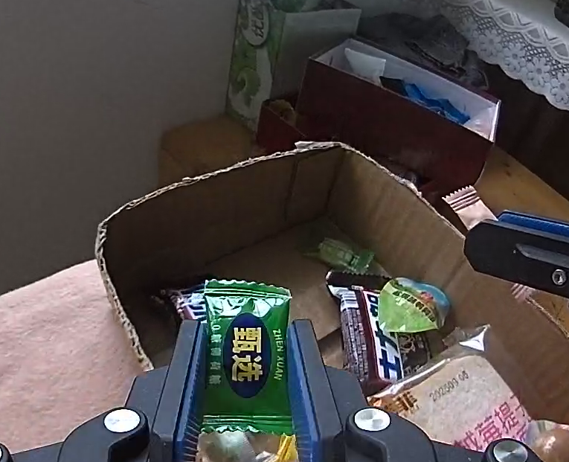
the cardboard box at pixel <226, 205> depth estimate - 25 cm
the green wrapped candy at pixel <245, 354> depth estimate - 12 cm
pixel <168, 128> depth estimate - 80 cm
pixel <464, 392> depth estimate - 19 cm
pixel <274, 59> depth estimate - 72 cm
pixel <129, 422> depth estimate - 8 cm
